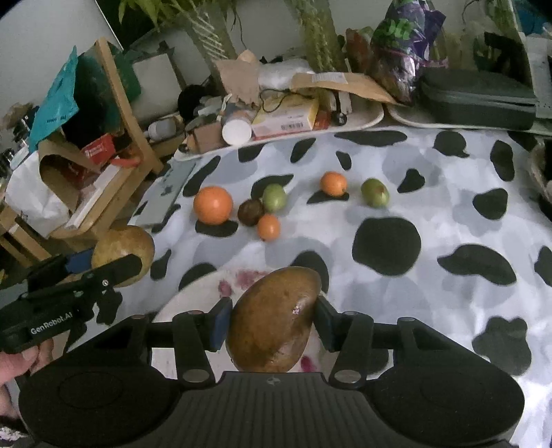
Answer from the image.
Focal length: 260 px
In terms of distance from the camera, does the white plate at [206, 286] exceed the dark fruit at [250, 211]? no
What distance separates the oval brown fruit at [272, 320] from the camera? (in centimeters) It's about 11.6 centimeters away.
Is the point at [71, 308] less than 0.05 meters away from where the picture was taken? no
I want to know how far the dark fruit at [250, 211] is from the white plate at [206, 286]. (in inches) About 4.3 inches apart.
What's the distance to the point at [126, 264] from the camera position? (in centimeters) About 17.9 centimeters from the camera.
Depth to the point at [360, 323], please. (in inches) It's about 3.4 inches away.
